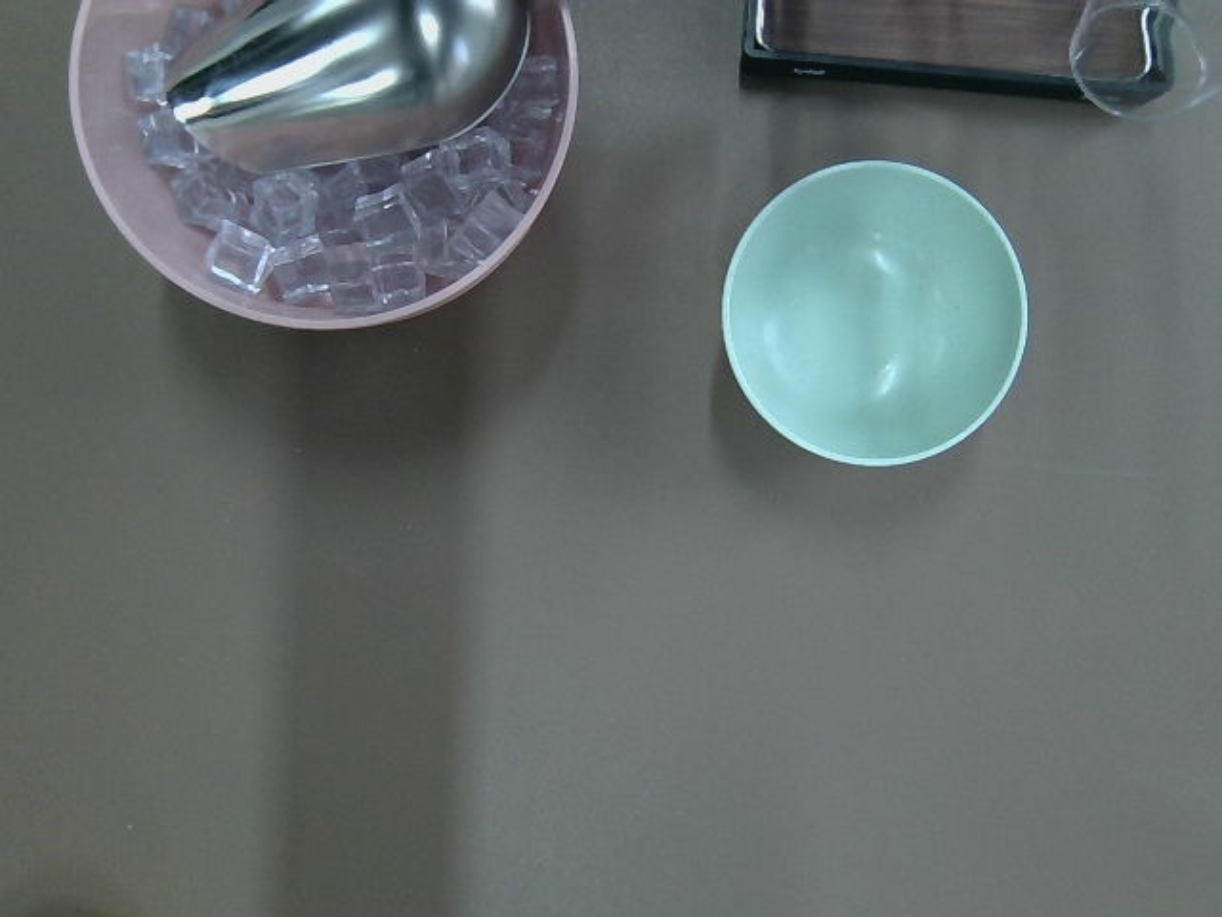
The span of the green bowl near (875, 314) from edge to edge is 5.3 inches.
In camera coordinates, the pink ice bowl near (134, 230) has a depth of 13.7 inches.
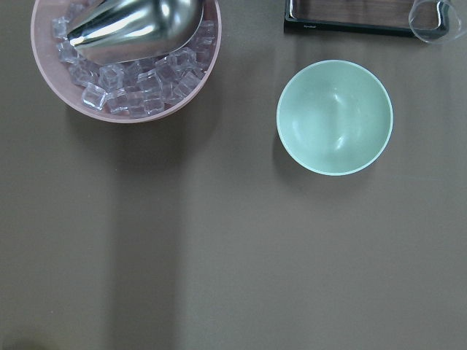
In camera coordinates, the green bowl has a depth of 17.4 inches.
